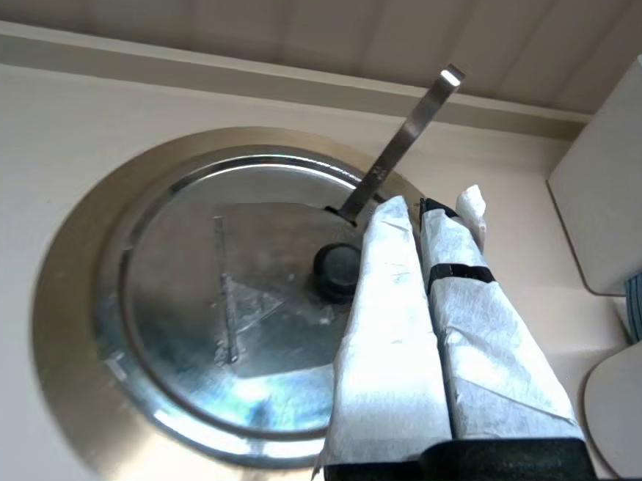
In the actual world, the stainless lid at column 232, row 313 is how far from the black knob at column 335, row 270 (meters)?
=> 0.073 meters
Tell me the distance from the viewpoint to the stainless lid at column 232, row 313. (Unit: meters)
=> 0.312 meters
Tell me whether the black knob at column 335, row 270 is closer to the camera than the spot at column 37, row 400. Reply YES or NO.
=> NO
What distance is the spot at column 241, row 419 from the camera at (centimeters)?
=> 28.0 centimeters
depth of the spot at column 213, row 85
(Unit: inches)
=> 15.9 inches
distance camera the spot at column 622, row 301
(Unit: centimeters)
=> 40.9 centimeters
